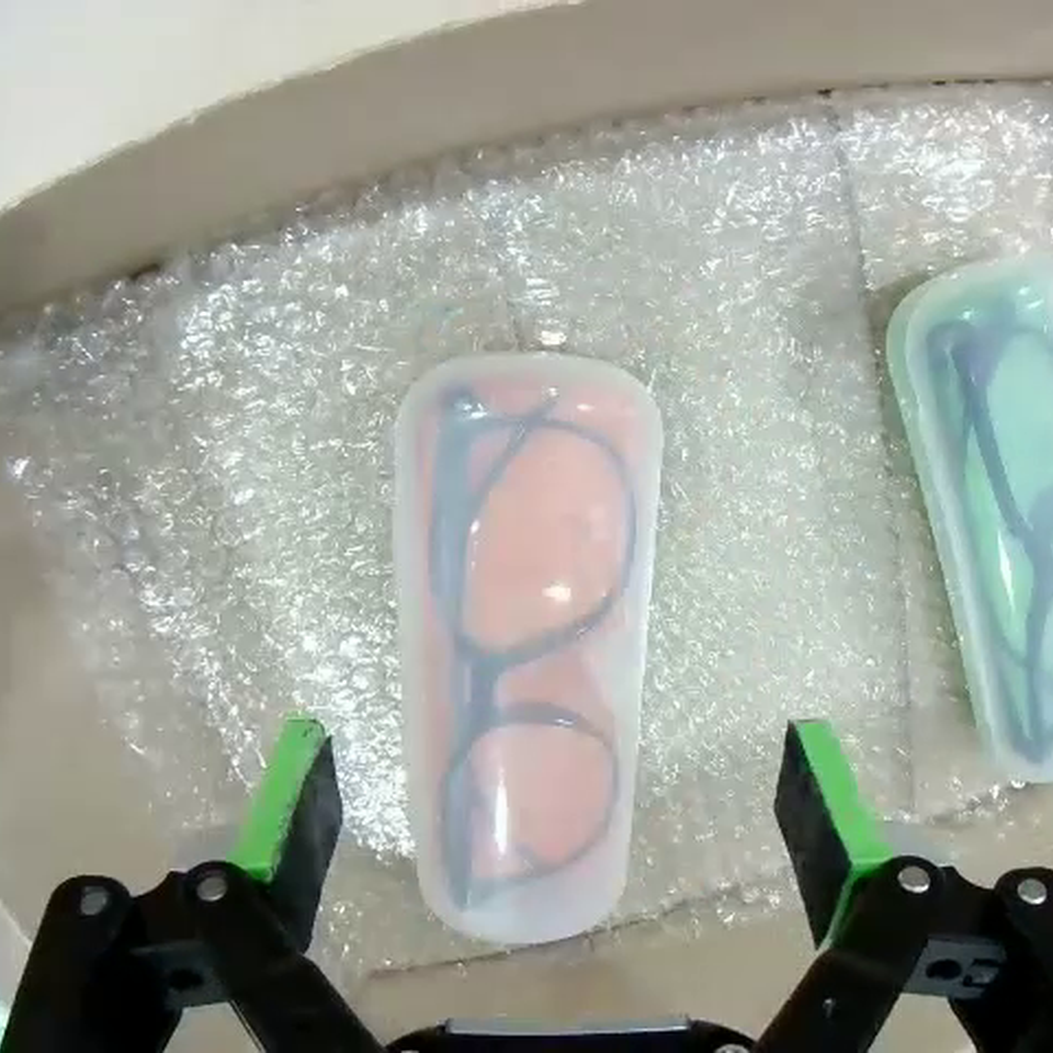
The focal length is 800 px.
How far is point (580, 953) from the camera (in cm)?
24.2
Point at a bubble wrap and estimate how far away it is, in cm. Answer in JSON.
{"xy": [766, 288], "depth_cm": 19.4}
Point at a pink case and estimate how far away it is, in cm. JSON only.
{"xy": [529, 661], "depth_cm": 20.7}
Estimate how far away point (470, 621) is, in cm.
20.2
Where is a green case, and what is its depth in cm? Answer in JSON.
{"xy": [1018, 516], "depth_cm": 19.8}
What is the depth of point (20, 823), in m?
0.13
